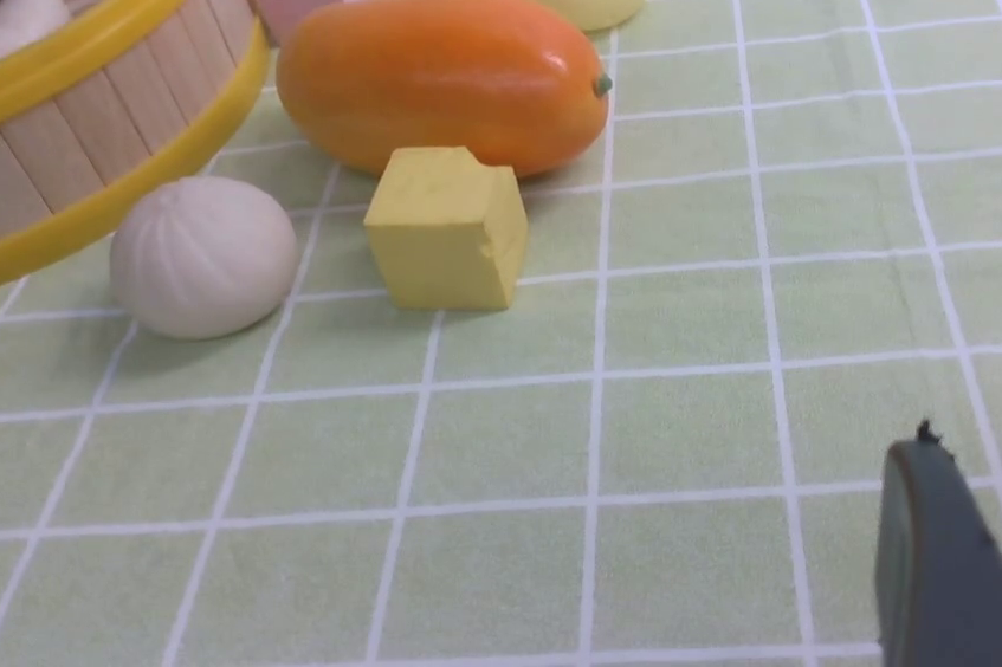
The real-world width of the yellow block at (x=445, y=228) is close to 2 inches.
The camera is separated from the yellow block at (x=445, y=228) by 12 inches.
